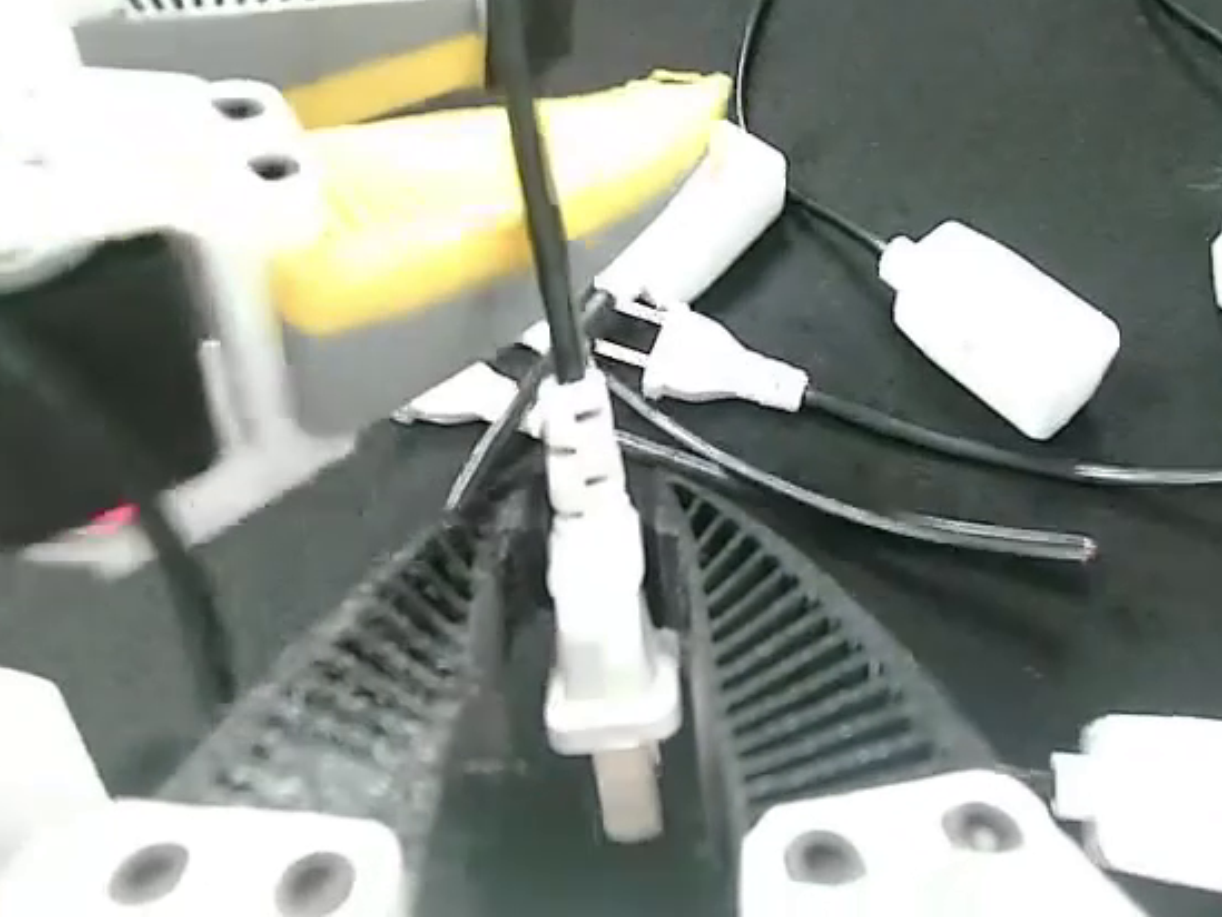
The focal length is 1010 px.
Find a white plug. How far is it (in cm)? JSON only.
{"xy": [993, 321], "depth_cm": 22.4}
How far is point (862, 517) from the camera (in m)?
0.229
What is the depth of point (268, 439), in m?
0.099
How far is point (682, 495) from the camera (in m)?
0.129
